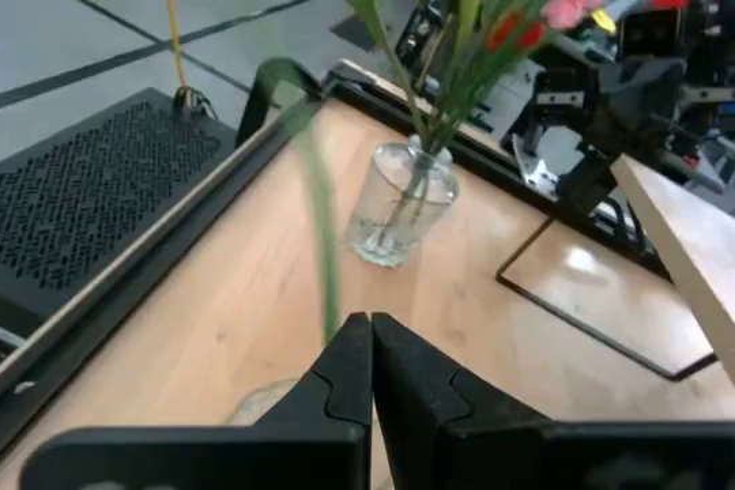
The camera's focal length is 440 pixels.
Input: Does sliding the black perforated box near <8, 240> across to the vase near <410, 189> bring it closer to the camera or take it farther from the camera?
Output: closer
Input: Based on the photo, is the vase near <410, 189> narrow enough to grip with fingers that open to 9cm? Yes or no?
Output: yes
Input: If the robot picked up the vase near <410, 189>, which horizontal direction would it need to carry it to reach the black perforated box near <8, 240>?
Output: left
